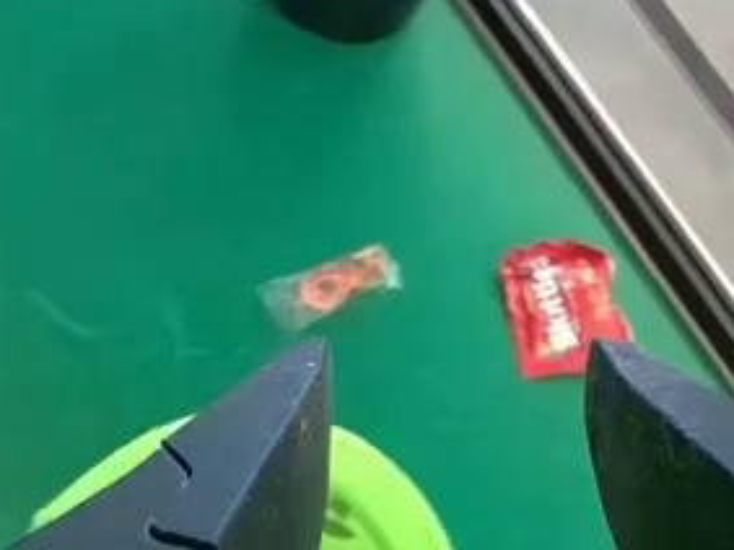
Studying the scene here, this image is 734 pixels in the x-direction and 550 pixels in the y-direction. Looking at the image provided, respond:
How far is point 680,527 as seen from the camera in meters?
0.079

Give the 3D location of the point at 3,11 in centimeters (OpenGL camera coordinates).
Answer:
(-20.8, 15.2, -48.5)

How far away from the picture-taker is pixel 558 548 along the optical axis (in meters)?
0.429

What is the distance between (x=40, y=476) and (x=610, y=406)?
350 millimetres

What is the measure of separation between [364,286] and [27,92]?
21.5 centimetres

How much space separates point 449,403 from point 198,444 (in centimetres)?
38.0

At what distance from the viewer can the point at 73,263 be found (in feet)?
1.422

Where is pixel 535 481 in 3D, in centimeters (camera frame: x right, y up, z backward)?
(8.9, -10.7, -44.1)

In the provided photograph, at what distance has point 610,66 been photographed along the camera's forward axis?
1.725 metres

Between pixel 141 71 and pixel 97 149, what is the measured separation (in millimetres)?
59

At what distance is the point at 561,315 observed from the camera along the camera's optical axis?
47.5 cm

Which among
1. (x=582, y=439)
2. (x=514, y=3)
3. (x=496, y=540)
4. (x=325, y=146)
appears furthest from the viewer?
(x=514, y=3)

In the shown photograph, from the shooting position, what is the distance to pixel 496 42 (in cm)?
56.2

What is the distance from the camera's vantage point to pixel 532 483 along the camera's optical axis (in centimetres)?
44.0

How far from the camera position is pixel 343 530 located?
343 millimetres

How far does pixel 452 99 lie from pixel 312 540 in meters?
0.466

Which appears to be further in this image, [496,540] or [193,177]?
[193,177]

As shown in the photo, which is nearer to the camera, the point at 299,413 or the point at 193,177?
the point at 299,413

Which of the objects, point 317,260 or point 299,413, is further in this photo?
point 317,260

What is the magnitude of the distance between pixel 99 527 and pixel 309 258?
0.402 meters

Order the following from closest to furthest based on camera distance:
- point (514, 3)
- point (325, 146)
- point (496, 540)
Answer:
point (496, 540) → point (325, 146) → point (514, 3)

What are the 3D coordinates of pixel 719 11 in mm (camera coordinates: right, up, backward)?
(813, 606, -1881)

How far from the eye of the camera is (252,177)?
1.567 ft
